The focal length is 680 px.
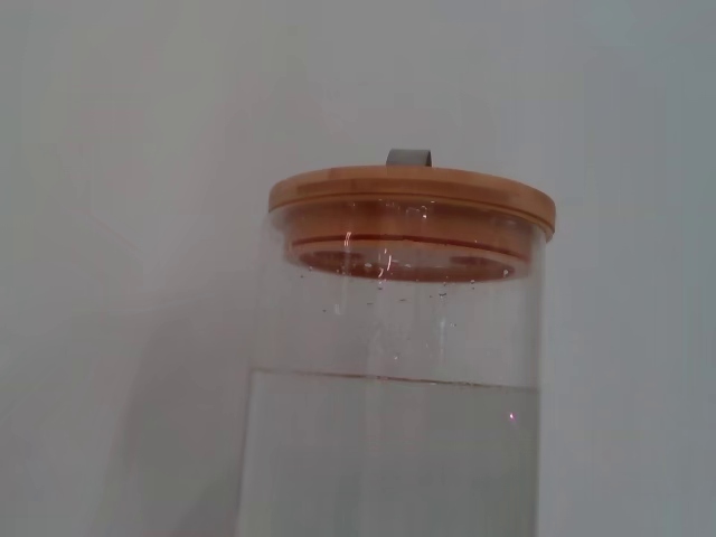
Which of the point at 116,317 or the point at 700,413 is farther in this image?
the point at 700,413

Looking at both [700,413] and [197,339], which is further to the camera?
[700,413]

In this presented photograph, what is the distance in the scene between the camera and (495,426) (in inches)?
11.46

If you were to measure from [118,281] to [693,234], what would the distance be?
40.5cm

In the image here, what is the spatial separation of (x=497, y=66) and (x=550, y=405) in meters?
0.245

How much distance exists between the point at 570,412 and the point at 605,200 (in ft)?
0.509

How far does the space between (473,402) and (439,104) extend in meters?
0.261

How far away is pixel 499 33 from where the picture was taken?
50.7cm

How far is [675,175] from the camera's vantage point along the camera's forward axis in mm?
514

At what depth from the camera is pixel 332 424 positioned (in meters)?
0.286

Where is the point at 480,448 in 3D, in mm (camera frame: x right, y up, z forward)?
(54, -74, 285)

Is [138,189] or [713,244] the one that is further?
[713,244]

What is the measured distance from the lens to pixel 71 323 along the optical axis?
400 millimetres

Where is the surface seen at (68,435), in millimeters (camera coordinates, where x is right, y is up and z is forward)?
(-159, -93, 389)

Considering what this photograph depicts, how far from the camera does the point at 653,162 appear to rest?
1.681ft

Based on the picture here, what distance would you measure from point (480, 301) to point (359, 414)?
0.074 m

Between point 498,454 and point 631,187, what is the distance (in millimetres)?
294

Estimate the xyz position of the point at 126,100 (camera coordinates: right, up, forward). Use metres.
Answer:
(-0.141, 0.108, 0.434)

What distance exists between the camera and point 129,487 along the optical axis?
0.391m

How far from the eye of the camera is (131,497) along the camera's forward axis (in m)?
0.391

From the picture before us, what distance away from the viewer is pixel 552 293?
0.476 metres
